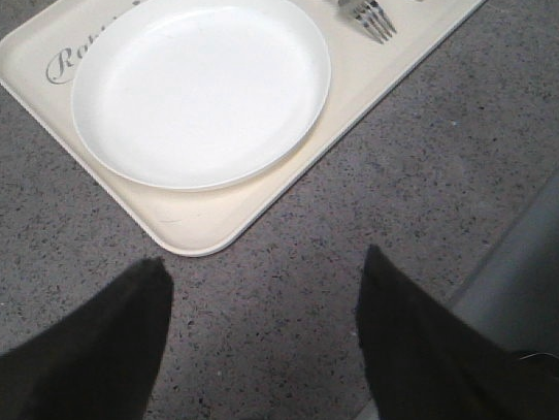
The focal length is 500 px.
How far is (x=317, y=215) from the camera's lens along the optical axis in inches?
12.49

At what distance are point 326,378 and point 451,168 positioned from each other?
5.90 inches

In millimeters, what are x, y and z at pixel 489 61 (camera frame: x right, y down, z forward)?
(147, -104, 356)

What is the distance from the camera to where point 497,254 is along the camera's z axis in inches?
11.68

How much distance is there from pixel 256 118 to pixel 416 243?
13.6 centimetres

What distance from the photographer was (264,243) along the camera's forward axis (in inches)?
12.28

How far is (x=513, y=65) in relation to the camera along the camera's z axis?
1.158ft

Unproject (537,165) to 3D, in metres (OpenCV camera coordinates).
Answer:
(0.159, -0.028, 0.318)

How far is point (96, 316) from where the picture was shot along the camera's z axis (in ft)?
0.291

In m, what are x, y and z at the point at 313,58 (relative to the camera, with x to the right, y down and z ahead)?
(0.024, -0.109, 0.360)

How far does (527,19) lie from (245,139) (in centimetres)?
22.5

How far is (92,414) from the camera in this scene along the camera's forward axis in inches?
3.24

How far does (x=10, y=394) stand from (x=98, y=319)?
0.87 inches

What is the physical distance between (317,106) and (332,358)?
162 millimetres

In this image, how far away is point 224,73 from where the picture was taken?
37.0 cm

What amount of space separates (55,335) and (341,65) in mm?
321

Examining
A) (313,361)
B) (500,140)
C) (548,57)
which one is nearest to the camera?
(313,361)

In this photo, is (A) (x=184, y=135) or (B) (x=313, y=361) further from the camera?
(A) (x=184, y=135)

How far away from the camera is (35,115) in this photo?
362 millimetres

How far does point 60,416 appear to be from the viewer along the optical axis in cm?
7.2

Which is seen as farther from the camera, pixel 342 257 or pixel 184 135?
pixel 184 135

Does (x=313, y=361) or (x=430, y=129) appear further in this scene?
(x=430, y=129)

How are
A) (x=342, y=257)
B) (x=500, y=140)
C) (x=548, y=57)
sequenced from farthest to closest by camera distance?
(x=548, y=57) > (x=500, y=140) > (x=342, y=257)
